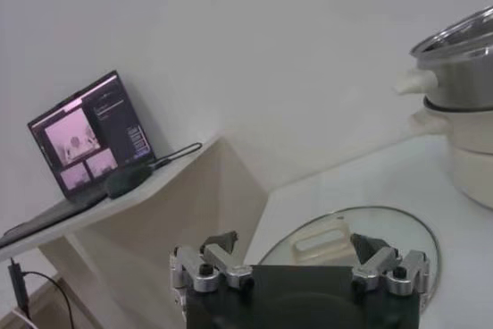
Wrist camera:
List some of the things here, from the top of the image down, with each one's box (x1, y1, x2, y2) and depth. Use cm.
1. black computer mouse: [104, 164, 154, 199]; 54.3 cm
2. glass pot lid: [260, 206, 441, 310]; 43.0 cm

